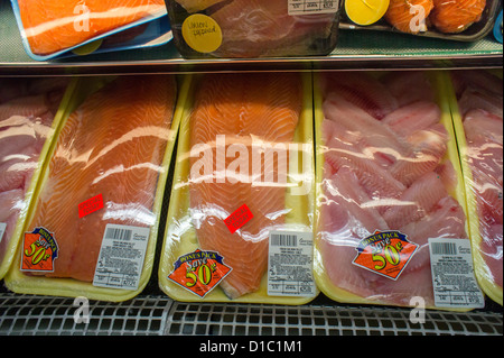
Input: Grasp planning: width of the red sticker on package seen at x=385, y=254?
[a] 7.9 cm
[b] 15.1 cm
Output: [a] 7.9 cm
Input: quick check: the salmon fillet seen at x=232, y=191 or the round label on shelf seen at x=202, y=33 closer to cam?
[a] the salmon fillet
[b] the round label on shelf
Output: [b] the round label on shelf
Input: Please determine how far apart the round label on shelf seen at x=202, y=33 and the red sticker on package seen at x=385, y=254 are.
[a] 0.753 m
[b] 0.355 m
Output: [b] 0.355 m
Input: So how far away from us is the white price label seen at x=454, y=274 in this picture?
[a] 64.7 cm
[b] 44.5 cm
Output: [a] 64.7 cm
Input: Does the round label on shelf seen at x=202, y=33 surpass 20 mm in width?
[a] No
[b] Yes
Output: [b] Yes
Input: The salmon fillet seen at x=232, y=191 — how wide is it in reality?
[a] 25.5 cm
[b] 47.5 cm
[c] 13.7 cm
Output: [c] 13.7 cm
